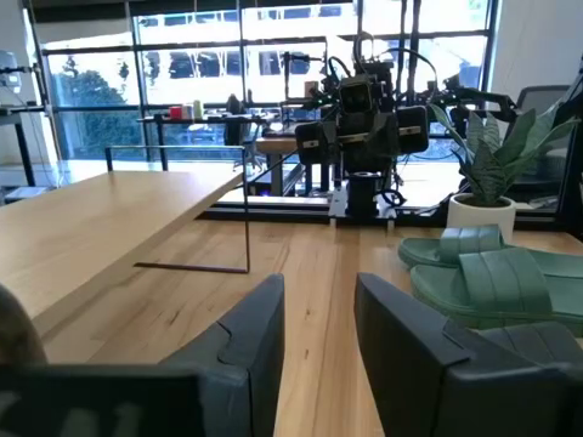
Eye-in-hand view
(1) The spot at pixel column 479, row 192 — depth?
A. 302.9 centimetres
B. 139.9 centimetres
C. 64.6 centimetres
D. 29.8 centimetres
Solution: C.
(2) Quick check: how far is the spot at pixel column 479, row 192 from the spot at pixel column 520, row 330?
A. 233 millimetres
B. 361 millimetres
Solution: B.
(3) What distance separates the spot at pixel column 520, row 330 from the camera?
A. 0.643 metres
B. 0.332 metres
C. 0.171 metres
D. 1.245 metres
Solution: B.
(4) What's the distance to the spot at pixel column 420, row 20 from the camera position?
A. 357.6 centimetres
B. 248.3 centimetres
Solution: A.
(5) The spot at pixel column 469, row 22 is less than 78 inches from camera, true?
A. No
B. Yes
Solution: A.
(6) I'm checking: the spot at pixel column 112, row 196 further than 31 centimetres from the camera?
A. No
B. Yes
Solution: B.
